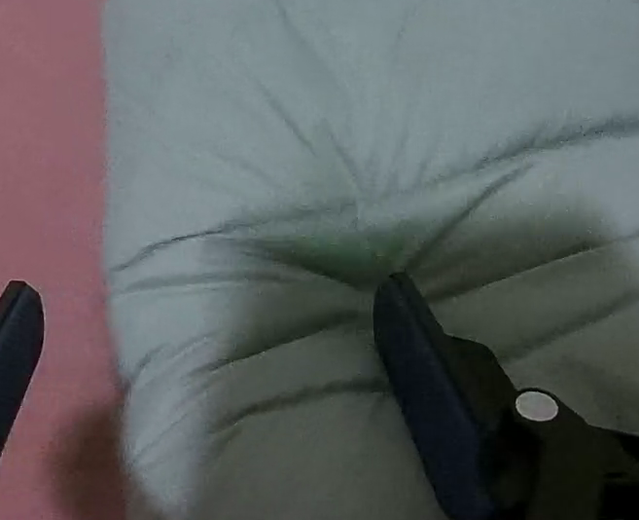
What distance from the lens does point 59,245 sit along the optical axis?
0.19m

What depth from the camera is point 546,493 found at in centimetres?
6.8

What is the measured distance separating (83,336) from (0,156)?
9.0 centimetres

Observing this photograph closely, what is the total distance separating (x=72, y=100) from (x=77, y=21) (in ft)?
0.19

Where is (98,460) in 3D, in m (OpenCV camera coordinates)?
(-0.060, 0.060, 0.158)

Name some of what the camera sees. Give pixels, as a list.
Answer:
- pale blue padded jacket (417, 92)

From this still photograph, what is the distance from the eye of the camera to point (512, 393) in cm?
9.0

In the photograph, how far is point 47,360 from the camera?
17.2 cm

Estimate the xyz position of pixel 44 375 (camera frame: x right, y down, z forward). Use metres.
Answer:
(-0.082, 0.039, 0.169)

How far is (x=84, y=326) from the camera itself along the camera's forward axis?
180mm

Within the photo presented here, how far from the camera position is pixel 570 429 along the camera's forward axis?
0.08 m

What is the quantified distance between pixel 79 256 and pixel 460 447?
152 mm

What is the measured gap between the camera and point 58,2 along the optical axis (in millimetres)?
267

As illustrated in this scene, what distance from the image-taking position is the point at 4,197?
20.1cm
